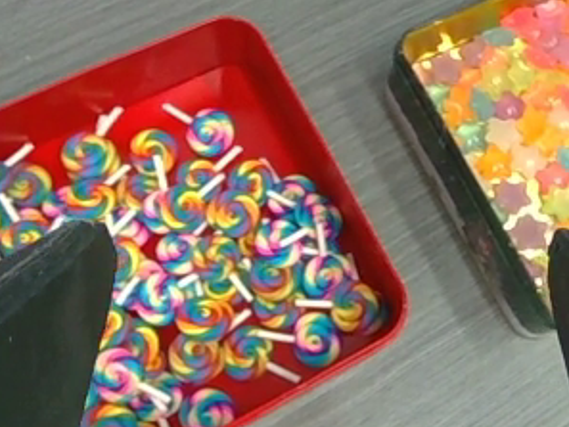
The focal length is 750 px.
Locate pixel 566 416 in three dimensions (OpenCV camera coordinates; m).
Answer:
(0.145, 0.104, 0.384)

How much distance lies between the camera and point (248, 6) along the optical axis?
1.469 feet

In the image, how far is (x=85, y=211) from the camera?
0.39 meters

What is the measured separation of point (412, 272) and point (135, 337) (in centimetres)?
14.6

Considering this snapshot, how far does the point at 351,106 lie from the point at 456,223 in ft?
0.30

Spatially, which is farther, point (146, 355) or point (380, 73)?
point (380, 73)

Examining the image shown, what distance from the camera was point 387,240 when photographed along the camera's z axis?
40.8cm

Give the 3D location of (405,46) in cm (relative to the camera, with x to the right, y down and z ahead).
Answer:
(6.6, -9.0, 40.0)

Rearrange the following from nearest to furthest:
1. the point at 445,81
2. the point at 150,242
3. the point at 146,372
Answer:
the point at 146,372, the point at 150,242, the point at 445,81

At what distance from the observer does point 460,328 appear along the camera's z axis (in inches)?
15.59

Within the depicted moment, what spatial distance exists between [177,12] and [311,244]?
165mm

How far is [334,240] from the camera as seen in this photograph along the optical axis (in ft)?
1.30

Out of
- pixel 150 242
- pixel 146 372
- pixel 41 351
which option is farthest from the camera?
pixel 150 242

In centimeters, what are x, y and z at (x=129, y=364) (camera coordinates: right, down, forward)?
(-7.2, 7.0, 36.6)

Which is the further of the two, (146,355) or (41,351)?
(146,355)

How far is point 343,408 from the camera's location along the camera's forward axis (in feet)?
1.26

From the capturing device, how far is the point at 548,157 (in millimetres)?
413

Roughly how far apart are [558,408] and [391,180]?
147 millimetres

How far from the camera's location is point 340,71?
43.6 centimetres

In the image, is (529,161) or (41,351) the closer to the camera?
(41,351)

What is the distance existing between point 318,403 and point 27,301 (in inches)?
11.37

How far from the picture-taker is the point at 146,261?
1.274ft

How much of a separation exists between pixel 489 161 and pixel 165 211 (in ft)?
0.58
